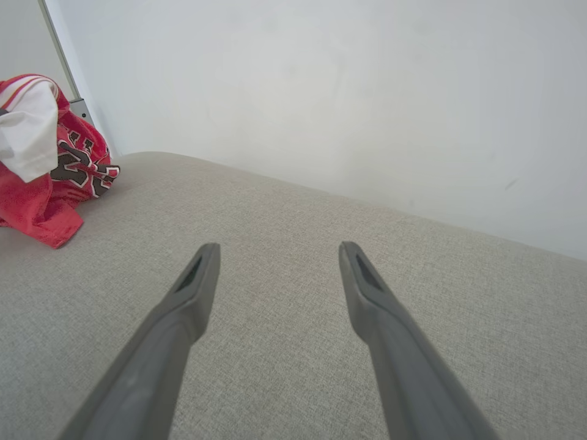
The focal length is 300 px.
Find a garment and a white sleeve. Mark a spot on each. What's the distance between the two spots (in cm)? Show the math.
Garment: at (33, 157), depth ≈ 27.5 cm
White sleeve: at (16, 138), depth ≈ 26.9 cm
Offset across the image ≈ 2.1 cm
Depth offset = 27.5 − 26.9 = 0.6 cm
Total distance = √(offset across the image² + depth offset²) = √(2.1² + 0.6²) = 2.2 cm
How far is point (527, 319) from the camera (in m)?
0.201
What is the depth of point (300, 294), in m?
0.225
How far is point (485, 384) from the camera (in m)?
0.165
